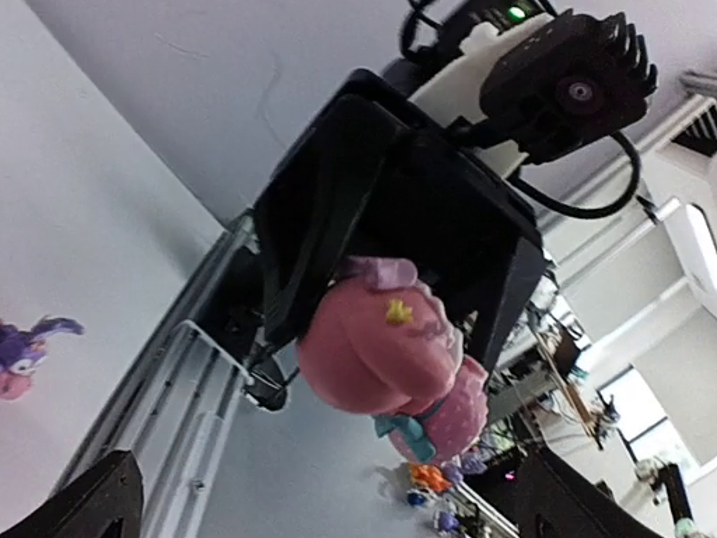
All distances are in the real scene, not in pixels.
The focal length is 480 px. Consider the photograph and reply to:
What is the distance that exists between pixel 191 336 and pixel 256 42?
420 mm

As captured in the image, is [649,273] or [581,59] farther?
[649,273]

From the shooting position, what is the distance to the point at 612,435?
2405 millimetres

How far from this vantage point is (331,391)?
4.41 inches

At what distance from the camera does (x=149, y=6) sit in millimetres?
582

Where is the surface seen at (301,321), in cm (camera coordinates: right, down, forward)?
(-1.4, 1.3, 11.9)

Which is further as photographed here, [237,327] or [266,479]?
[237,327]

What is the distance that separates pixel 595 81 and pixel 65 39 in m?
0.748

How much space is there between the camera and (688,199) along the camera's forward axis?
3121 millimetres

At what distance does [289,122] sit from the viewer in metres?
0.666

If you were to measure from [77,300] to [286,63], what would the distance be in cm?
43.7

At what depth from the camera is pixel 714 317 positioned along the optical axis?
3.886 metres

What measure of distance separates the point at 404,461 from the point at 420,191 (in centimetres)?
61.1

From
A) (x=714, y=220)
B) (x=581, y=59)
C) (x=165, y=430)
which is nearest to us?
(x=581, y=59)

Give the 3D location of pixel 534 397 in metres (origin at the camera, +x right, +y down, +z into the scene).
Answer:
(1.103, 0.810, 2.793)

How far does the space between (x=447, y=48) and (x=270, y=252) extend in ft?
0.437

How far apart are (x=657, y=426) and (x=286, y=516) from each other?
15.735ft

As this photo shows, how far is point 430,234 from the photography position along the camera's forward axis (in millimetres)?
181

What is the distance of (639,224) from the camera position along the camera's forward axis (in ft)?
8.141

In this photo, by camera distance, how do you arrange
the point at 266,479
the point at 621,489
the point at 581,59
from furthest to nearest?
1. the point at 621,489
2. the point at 266,479
3. the point at 581,59

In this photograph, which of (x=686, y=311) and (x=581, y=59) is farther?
(x=686, y=311)

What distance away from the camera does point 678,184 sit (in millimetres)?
3102

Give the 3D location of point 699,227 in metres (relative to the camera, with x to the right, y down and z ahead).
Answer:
(2.831, -0.291, 3.254)
